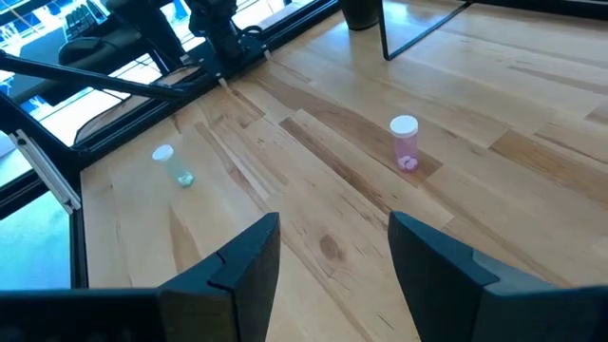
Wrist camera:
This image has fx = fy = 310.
From the lens, point <580, 237> is about 250 mm away.
The camera's distance to point <86, 135> comes out to 606 mm.
From the look of it, point <485, 183> is 305 mm from the camera.
Of the pair point <467, 220> and point <161, 136>, the one farther out is point <161, 136>.
From where the picture was taken, point <465, 25> is about 498 mm away.
